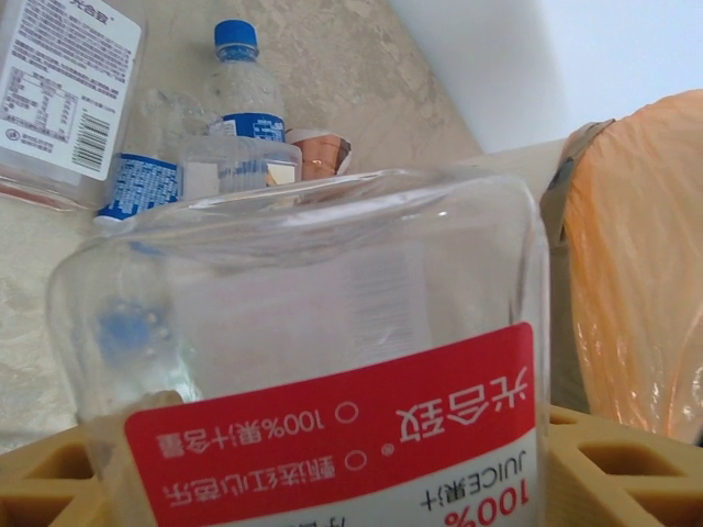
### Calculate the distance from the bin at 643,253 to the counter at 363,77. Roughly is fine. Answer in a sentence.
It's about 358 mm.

### Which is farther from the spot the photo was taken from, the counter at 363,77 or the bin at 643,253? Answer in a sentence.
My answer is the counter.

### Does the camera see the point at 583,38 at a greater distance than the point at 70,408? Yes or no?
Yes

### What is the depth value of the point at 51,51? Roughly is fine. Answer in a sentence.
I'd say 206 mm.

